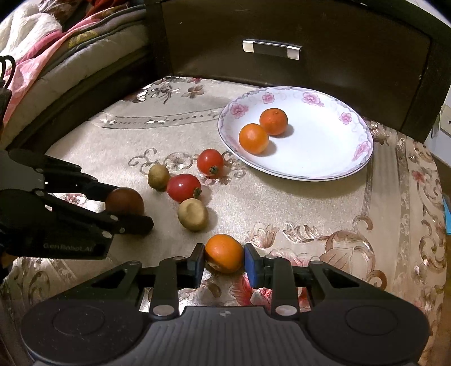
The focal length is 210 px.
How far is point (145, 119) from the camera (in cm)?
30.5
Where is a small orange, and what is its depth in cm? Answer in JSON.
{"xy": [224, 253], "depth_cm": 12.9}
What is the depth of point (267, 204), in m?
0.194
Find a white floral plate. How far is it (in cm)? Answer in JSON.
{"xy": [326, 142], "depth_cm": 22.5}
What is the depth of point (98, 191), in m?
0.175
